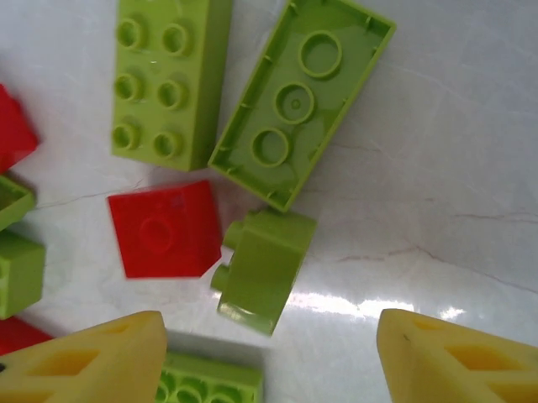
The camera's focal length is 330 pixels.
Prompt: Suppose the camera faces due south. Is the red square on the west or east side of the small lime brick at column 262, row 269?
A: west
B: east
Response: B: east

Prompt: To centre the red square in the frame, would a left or right pan of the camera help?
A: left
B: right
Response: A: left

